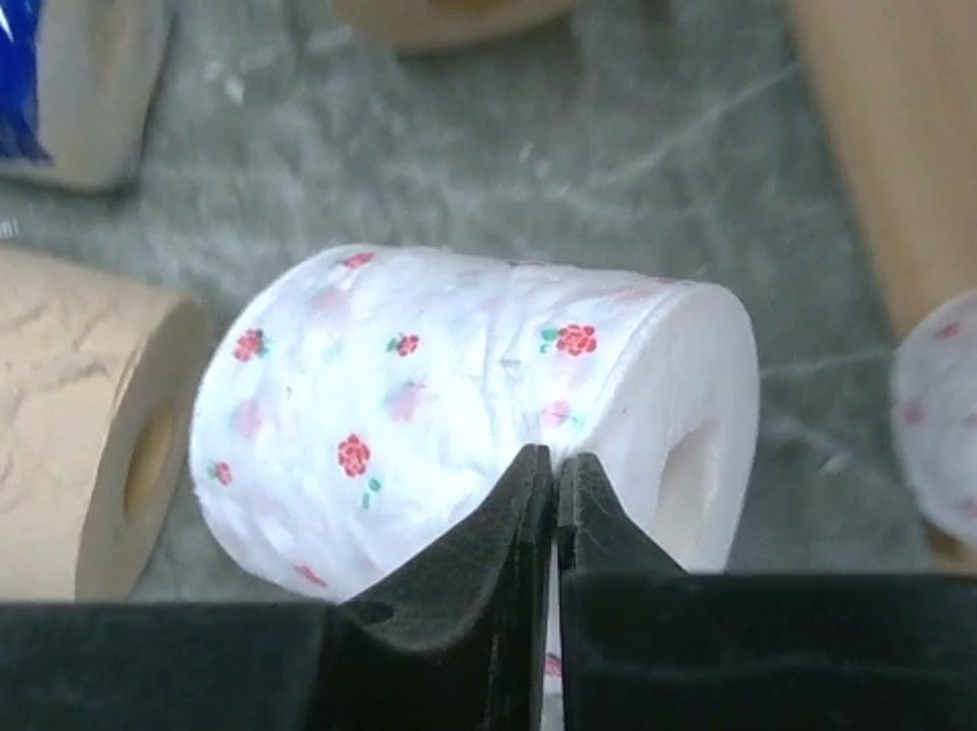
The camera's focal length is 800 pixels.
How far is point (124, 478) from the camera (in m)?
0.243
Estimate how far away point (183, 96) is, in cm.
32.0
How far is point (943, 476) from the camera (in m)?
0.300
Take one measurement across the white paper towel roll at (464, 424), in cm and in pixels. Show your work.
Physical size: about 14.6 cm
Endpoints: (193, 424), (757, 424)
Size in the image = 757 - 193 = 564 px
